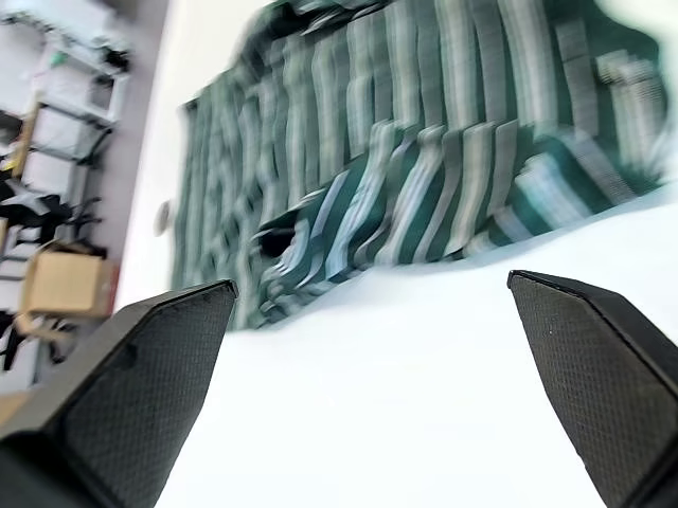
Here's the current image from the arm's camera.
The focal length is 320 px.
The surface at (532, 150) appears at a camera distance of 6.3 inches.
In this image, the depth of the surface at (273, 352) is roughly 10.7 inches.
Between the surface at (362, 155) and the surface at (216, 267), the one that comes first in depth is the surface at (362, 155).
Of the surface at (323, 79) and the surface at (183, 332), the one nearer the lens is the surface at (183, 332).
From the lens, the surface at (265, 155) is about 12.1 inches away.
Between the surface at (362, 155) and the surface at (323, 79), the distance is 3.8 inches.
